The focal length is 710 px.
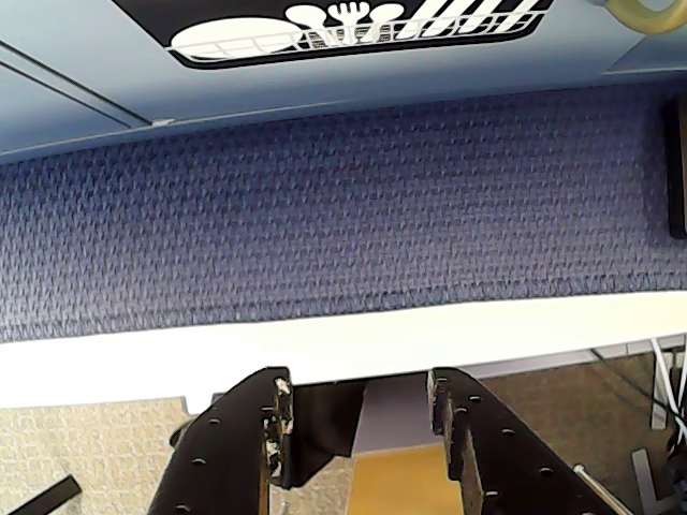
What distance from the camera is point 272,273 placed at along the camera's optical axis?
0.21 m

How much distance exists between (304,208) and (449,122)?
0.05 m

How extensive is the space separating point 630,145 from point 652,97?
0.62 inches

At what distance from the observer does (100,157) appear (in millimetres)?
209

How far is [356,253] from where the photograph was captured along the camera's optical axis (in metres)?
0.21

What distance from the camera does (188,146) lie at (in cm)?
20.9

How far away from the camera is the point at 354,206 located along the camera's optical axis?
0.21 m

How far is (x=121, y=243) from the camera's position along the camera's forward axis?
0.696ft

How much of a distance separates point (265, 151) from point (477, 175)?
2.49 inches

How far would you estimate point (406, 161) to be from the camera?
20.9 cm

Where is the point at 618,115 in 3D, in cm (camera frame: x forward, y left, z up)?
(20.6, -7.5, 4.1)

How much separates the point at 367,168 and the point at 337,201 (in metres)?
0.01

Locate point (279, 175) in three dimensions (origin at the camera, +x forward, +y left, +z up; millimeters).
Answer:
(210, 26, 23)

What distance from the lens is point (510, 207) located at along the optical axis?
0.21m

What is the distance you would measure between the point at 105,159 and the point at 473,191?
0.365ft

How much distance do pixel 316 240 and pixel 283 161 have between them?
1.01 inches

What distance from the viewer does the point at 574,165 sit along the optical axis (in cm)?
20.8

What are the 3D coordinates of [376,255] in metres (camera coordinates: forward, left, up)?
(0.211, -0.002, -0.001)
